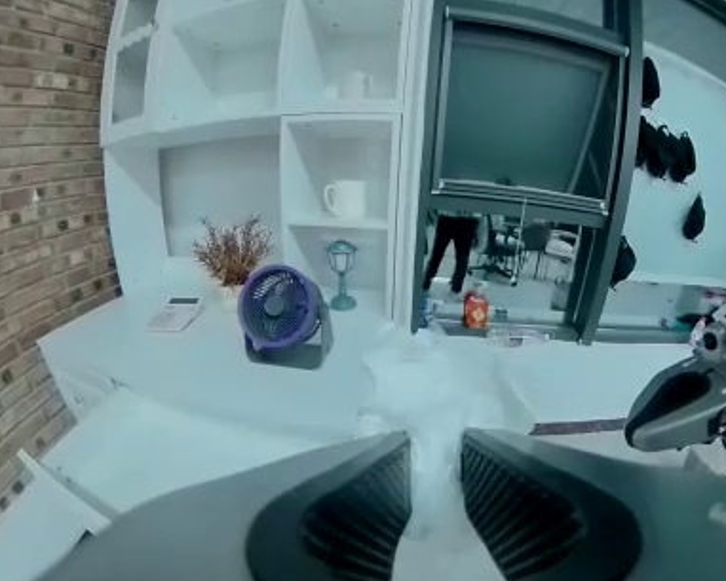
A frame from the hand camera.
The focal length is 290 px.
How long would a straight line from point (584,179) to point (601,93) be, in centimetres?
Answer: 43.3
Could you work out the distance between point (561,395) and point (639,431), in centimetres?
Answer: 120.5
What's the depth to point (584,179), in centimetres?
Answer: 103.5
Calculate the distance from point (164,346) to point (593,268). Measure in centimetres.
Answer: 167.7
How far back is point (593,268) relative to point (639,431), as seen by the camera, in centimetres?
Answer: 96.1
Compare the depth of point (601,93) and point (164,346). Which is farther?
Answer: point (601,93)
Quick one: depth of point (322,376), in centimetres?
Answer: 53.8
